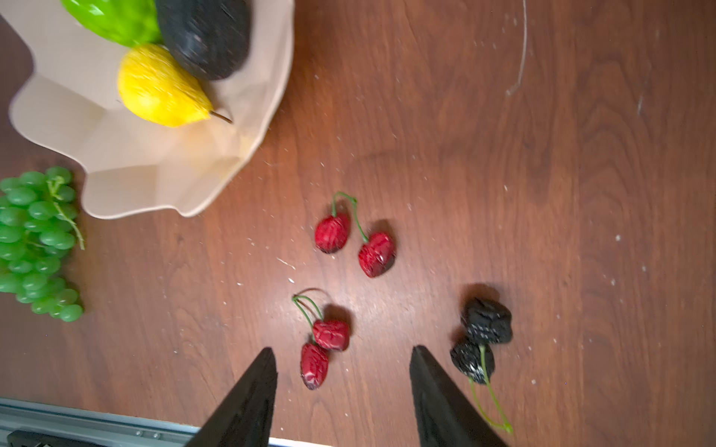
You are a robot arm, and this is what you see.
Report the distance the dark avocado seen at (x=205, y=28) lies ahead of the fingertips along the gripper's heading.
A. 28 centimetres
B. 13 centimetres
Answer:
B
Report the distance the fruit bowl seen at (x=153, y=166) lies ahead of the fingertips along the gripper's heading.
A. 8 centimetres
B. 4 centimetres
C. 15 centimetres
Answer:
C
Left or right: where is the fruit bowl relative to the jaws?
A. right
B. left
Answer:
B
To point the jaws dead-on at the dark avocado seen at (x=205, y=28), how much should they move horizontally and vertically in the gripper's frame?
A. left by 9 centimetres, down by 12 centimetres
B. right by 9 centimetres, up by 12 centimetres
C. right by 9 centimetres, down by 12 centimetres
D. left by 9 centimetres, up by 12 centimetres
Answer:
D
